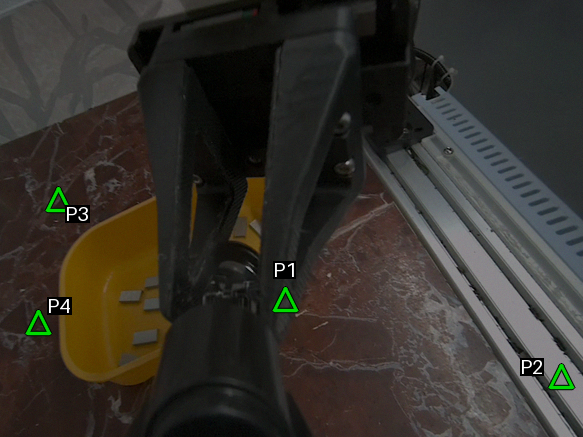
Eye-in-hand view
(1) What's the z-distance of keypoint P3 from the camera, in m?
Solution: 0.497
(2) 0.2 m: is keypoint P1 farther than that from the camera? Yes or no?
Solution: No
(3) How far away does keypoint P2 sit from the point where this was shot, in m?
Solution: 0.322
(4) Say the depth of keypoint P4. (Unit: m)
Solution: 0.386
